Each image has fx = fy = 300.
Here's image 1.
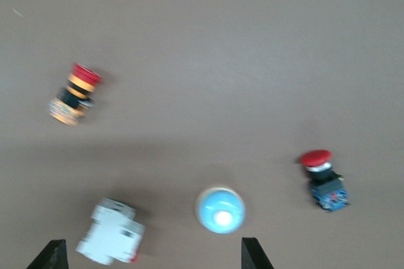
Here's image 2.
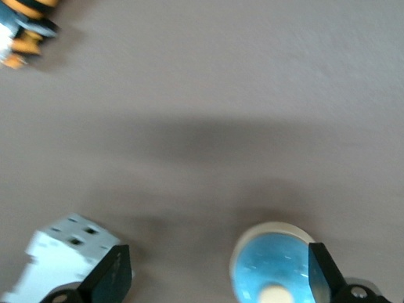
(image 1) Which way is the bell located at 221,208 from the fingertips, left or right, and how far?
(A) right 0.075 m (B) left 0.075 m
(A) right 0.075 m
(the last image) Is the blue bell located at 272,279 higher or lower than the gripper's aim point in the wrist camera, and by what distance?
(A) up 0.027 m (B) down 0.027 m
(B) down 0.027 m
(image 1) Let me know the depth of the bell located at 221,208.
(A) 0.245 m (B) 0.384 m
(B) 0.384 m
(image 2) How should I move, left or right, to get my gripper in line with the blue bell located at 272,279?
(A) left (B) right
(B) right
